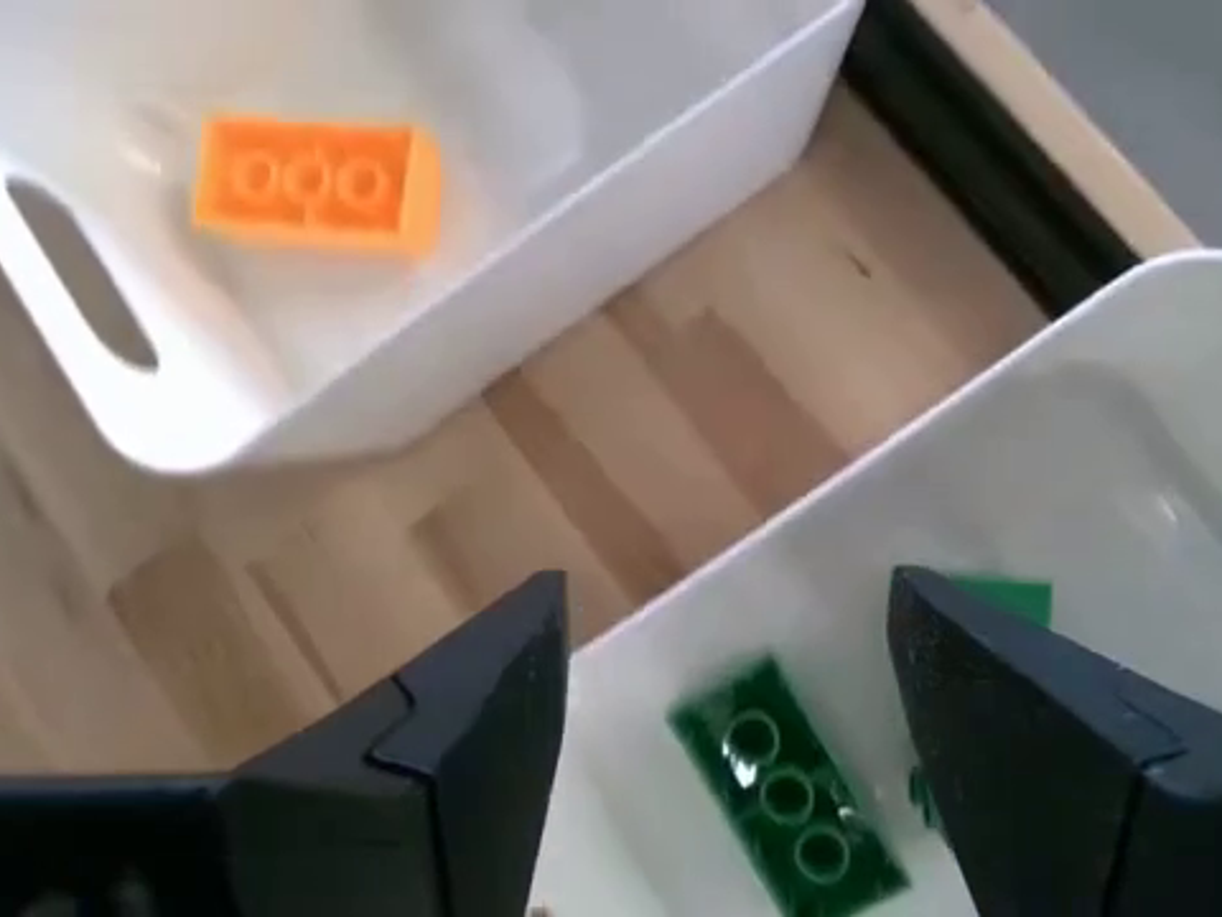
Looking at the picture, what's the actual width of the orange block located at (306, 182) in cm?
About 3.3 centimeters

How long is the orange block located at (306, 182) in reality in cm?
About 6.7 centimeters

